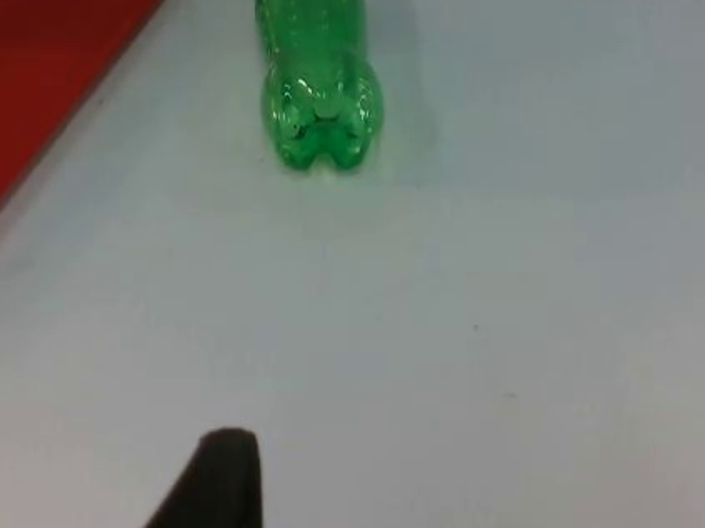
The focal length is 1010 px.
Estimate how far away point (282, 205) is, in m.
0.50
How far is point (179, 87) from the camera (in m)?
0.56
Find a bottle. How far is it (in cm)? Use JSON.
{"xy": [324, 109], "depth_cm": 47.8}
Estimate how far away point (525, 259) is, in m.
0.47
